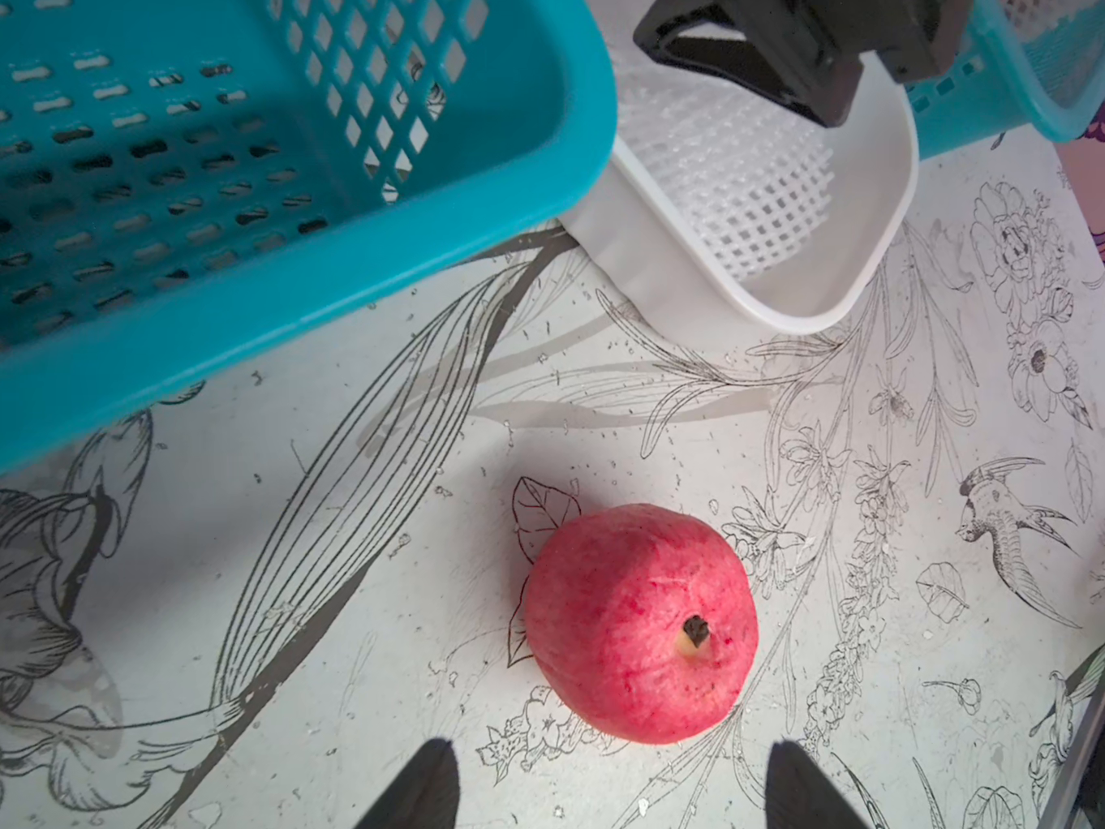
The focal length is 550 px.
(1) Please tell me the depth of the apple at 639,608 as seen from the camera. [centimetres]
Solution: Close to 15.4 centimetres.
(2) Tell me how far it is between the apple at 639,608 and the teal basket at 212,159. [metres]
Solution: My estimate is 0.191 metres.
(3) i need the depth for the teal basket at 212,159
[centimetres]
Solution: Roughly 17.7 centimetres from the viewpoint.
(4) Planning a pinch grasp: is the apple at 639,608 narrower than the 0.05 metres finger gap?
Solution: nope
